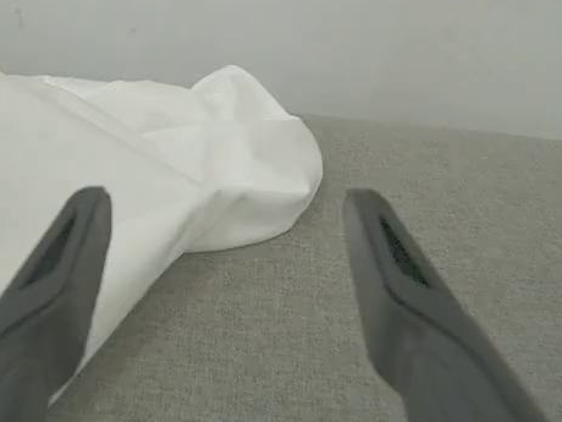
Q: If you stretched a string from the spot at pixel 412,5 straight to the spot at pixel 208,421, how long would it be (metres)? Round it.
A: 0.43 metres
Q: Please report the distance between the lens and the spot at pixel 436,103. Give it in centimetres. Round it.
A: 59 centimetres
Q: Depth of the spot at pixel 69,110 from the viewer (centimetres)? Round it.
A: 29 centimetres
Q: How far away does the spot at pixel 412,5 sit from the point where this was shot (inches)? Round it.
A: 21 inches
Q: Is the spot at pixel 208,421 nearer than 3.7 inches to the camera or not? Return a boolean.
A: false
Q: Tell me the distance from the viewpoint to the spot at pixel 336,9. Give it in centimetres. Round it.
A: 53 centimetres
